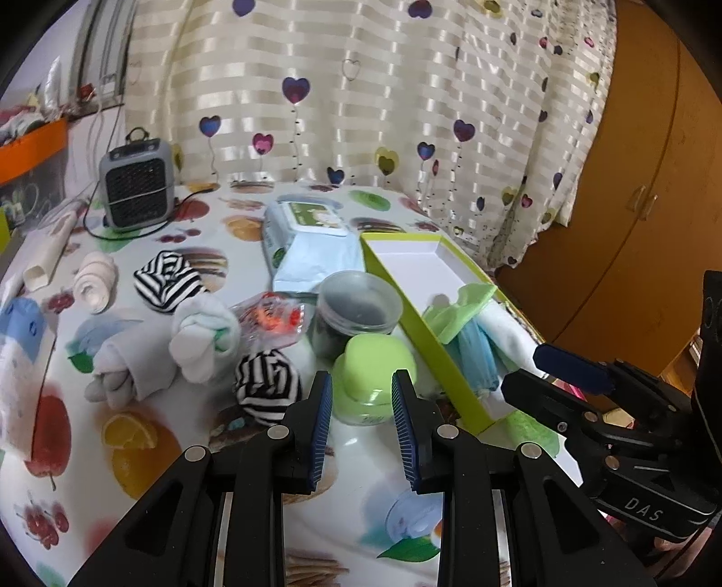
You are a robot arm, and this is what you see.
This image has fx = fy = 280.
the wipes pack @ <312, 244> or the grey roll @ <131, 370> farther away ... the wipes pack
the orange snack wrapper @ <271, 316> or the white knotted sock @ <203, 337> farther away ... the orange snack wrapper
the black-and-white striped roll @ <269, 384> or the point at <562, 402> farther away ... the black-and-white striped roll @ <269, 384>
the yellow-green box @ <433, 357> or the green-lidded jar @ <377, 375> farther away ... the yellow-green box
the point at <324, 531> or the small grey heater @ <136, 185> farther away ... the small grey heater @ <136, 185>
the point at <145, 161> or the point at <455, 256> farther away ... the point at <455, 256>
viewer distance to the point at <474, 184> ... 72.8 cm
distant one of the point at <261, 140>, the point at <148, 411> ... the point at <261, 140>
